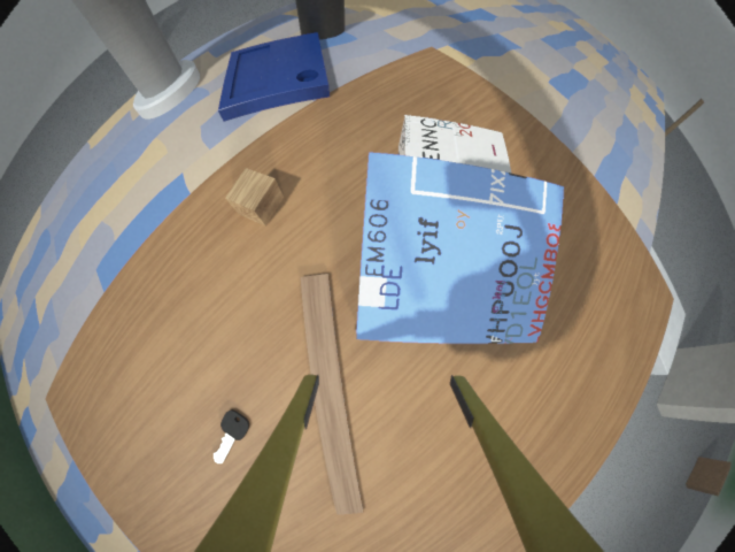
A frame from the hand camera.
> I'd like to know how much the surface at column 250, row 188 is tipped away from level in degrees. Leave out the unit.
0
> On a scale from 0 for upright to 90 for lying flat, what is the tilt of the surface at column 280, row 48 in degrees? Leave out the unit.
90
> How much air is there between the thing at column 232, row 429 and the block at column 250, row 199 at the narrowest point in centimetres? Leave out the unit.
12.8
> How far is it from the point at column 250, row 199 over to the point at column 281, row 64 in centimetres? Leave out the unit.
16.6
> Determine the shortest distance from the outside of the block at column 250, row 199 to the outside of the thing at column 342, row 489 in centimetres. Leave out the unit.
4.7
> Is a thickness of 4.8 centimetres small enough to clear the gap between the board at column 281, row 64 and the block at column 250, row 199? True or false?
True
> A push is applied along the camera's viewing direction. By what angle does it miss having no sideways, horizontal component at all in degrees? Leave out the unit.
13
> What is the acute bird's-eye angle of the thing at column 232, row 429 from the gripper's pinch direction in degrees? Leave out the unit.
63
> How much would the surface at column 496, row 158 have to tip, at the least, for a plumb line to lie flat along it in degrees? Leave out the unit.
90
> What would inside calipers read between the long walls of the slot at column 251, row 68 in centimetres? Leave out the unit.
3.7
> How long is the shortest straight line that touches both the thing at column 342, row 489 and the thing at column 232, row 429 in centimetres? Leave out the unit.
4.7
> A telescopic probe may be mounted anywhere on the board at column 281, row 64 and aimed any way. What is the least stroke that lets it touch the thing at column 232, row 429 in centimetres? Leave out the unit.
24.4
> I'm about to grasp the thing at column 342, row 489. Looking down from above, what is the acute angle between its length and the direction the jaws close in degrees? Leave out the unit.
81
